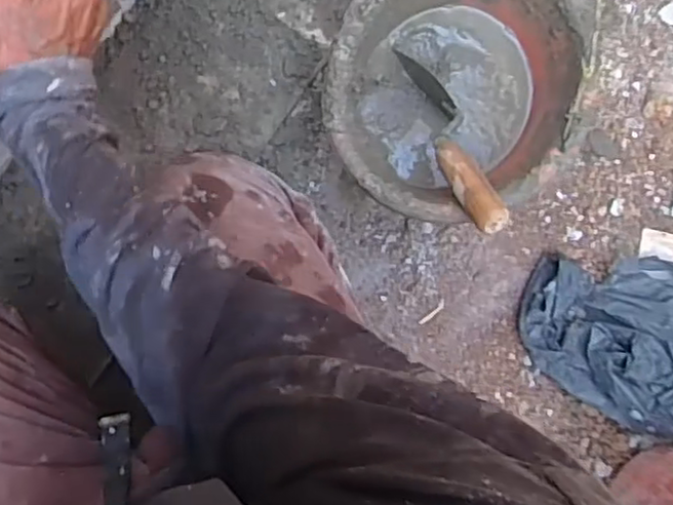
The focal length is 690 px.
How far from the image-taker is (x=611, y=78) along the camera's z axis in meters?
0.91

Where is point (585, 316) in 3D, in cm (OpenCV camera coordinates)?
(32.0, 8.1, 89.3)

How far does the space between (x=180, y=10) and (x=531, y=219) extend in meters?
0.53

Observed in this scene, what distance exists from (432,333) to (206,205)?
0.38 m

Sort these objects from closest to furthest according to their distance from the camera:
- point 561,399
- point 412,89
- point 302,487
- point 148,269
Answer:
point 302,487 < point 148,269 < point 412,89 < point 561,399

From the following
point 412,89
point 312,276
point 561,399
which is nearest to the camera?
point 312,276

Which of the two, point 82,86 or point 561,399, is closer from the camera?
point 82,86

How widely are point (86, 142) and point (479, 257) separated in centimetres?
57.9

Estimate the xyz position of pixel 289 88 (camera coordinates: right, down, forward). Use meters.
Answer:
(-0.058, -0.202, 0.833)

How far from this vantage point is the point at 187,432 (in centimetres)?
44.6

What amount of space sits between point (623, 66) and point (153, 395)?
76.0 centimetres

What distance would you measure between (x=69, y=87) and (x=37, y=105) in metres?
0.03

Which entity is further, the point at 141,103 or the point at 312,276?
the point at 141,103

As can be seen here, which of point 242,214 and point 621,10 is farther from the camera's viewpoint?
point 621,10

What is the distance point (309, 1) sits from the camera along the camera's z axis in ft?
2.76

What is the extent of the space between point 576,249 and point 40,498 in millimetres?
690

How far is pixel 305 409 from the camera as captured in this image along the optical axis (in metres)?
0.37

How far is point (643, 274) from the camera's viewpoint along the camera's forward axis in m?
0.88

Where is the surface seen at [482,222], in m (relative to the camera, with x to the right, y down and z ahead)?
(0.142, -0.030, 0.669)

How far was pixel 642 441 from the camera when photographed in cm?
91.2

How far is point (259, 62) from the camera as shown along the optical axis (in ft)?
2.75

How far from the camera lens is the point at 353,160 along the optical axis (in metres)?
0.70

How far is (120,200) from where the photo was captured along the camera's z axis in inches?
18.73
